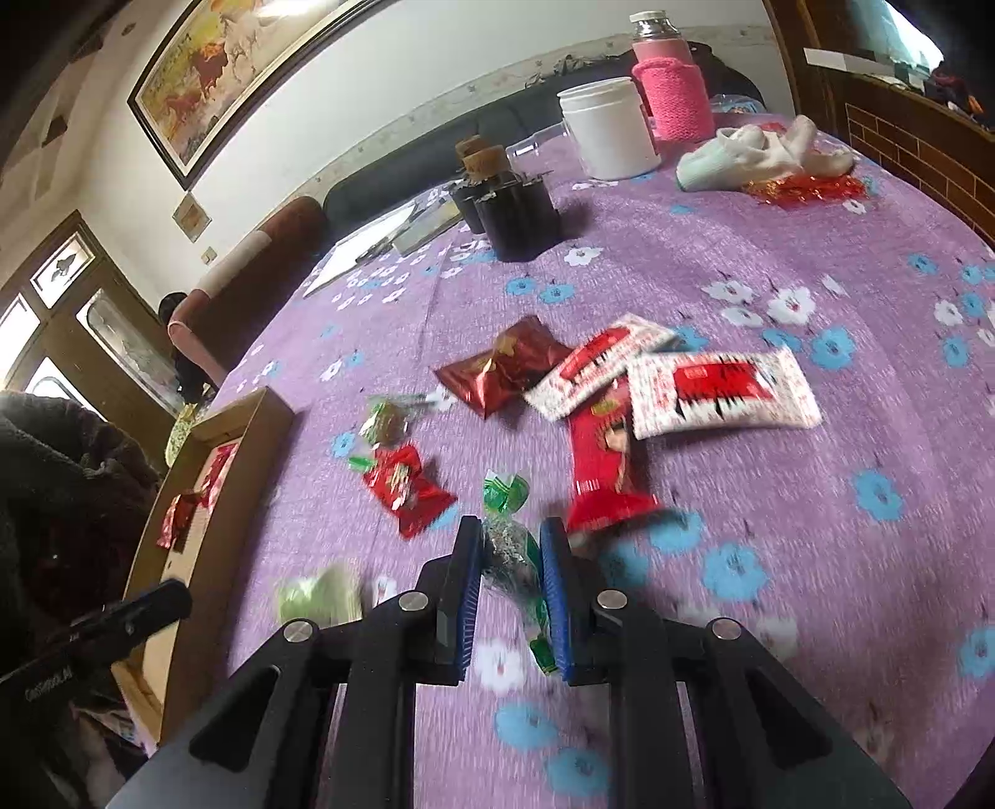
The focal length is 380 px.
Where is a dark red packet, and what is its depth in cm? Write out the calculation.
Pixel: (504, 368)
Endpoints: (457, 397), (555, 338)
Size in pixels = √((555 - 457)² + (397 - 338)²) = 114 px
True size ≈ 5.5 cm
Distance from the camera = focal length · true size / size in pixels = 380 · 5.5 / 114 = 18.3 cm
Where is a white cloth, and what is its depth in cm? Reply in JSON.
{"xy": [759, 156], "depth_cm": 17.7}
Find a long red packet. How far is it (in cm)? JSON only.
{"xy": [601, 461], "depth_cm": 12.9}
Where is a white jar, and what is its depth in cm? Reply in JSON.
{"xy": [610, 131], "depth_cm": 27.0}
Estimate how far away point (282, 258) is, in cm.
131.5
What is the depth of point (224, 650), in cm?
16.6
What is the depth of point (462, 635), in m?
0.070
